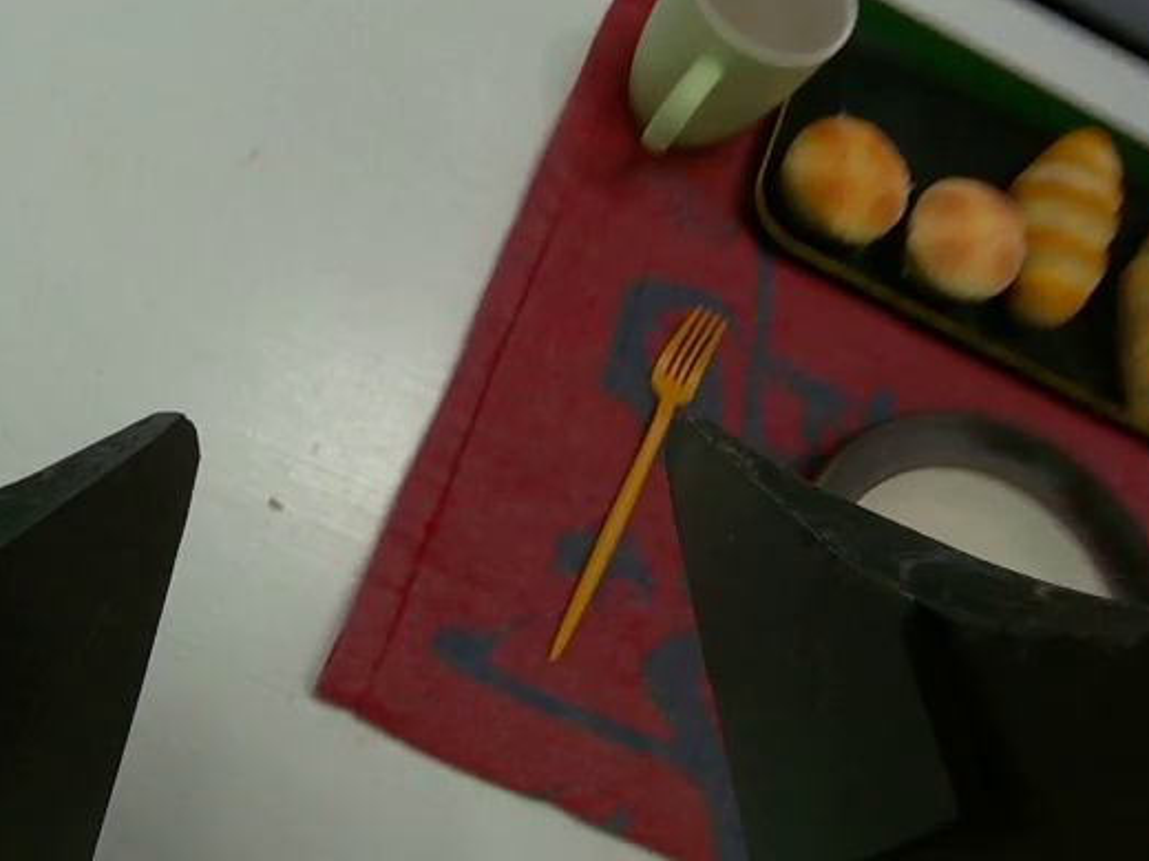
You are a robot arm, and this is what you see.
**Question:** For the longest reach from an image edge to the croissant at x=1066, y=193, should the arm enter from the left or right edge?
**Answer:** Left.

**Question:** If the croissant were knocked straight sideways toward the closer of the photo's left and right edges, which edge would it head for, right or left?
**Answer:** Right.

